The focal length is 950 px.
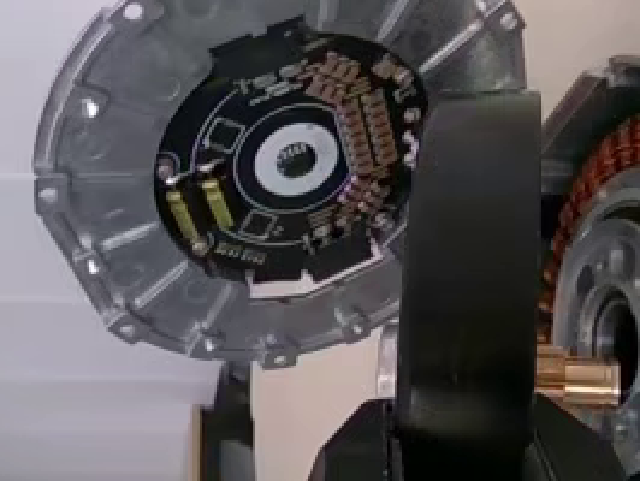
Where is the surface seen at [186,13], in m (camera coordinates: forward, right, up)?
(0.132, -0.018, 0.031)

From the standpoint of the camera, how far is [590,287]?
0.514 feet

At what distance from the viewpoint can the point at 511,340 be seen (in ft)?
0.281

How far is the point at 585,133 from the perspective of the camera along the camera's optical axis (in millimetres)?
162

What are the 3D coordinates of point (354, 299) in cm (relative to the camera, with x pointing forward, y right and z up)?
(17.6, 0.7, -1.1)

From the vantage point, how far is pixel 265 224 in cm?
16.3

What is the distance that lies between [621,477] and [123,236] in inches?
3.69

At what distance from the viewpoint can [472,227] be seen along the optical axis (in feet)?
0.297

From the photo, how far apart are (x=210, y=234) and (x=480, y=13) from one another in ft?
0.185

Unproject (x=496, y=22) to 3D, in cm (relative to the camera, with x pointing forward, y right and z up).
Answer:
(15.1, 2.8, 3.5)

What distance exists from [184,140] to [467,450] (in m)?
0.079

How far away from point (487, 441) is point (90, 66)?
0.257 feet

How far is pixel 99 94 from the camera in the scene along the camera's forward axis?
5.31 inches

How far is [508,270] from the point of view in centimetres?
8.8

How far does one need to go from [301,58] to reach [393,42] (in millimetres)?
15

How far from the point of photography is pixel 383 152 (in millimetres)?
163

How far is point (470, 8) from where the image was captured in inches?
5.83
